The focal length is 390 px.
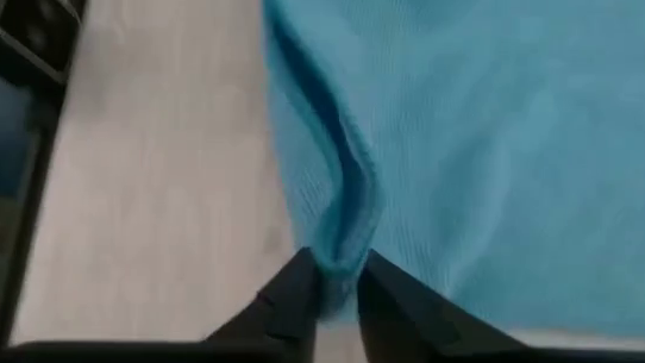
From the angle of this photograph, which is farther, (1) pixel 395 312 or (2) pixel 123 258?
(2) pixel 123 258

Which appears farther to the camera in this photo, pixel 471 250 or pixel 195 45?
pixel 195 45

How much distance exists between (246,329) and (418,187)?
12.9 cm

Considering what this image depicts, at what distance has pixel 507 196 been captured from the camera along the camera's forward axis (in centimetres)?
17.0

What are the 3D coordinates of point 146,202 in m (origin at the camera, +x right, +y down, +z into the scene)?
(-0.087, 0.011, 0.186)

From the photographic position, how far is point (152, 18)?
0.717ft

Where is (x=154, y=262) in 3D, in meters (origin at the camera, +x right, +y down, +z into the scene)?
(-0.080, 0.038, 0.177)

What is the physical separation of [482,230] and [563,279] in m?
0.036

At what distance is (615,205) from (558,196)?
2.3cm

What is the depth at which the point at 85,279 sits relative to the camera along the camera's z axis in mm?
176

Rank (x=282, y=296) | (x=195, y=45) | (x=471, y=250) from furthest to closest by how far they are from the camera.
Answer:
(x=195, y=45) → (x=471, y=250) → (x=282, y=296)

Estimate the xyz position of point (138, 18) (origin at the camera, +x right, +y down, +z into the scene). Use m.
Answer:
(-0.106, -0.094, 0.219)

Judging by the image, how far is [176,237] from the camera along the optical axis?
0.181 m

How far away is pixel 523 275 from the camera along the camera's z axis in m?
0.159

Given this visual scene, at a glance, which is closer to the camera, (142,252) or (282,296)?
(282,296)

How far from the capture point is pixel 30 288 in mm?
174

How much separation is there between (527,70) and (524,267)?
95 mm

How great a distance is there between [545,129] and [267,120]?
131mm

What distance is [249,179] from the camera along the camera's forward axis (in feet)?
0.619

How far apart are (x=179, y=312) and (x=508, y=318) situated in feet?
0.457

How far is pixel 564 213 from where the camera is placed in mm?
168

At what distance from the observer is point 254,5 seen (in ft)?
0.730

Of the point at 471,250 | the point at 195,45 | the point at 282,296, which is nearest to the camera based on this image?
the point at 282,296
